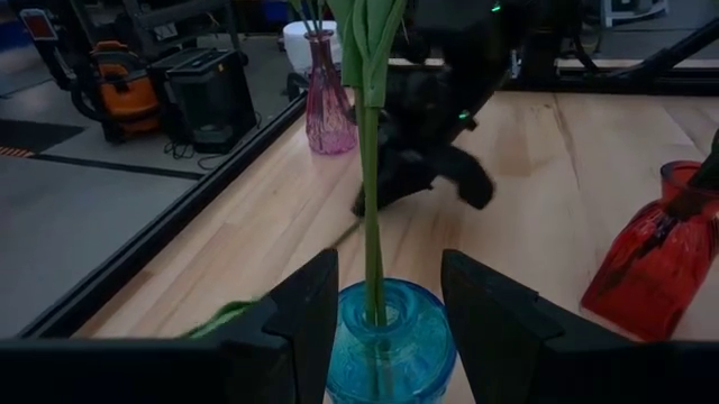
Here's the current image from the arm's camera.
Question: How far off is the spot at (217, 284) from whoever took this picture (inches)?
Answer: 12.4 in

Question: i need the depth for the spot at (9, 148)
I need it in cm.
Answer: 260.1 cm

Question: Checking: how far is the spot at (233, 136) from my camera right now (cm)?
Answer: 228.9 cm

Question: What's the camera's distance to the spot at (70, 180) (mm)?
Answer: 2161 mm

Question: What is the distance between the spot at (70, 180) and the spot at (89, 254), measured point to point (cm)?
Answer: 86.2 cm

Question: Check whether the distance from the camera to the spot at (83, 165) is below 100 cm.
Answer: No

